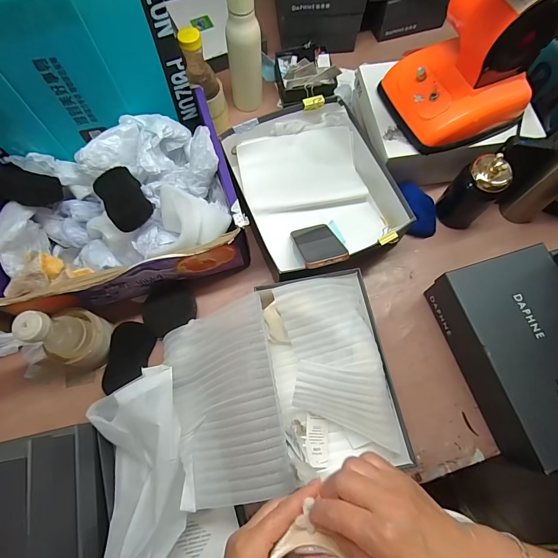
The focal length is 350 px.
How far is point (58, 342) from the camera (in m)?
0.50
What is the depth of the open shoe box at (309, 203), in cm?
67.0
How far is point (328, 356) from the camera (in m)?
0.51
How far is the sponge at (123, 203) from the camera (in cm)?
55.4
